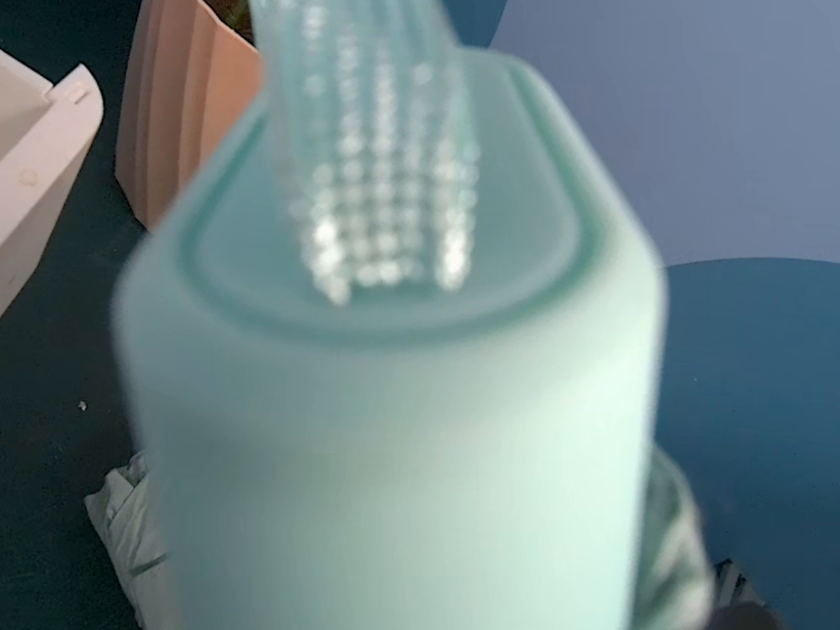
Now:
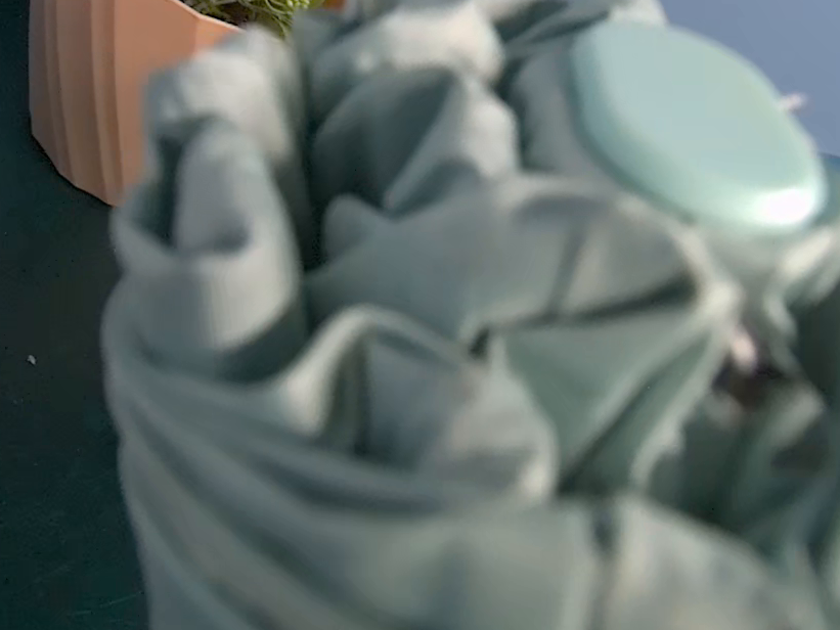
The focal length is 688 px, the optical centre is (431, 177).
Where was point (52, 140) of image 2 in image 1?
[133, 183]
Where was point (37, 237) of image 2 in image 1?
[105, 280]
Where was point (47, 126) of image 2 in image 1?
[130, 169]
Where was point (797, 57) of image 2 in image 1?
out of view
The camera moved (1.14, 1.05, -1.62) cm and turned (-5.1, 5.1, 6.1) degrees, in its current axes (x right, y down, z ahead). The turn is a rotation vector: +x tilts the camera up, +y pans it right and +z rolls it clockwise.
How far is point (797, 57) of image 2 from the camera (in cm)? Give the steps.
Same point in image 1: out of view, so can't triangulate
Depth by eye ≈ 51.3 cm
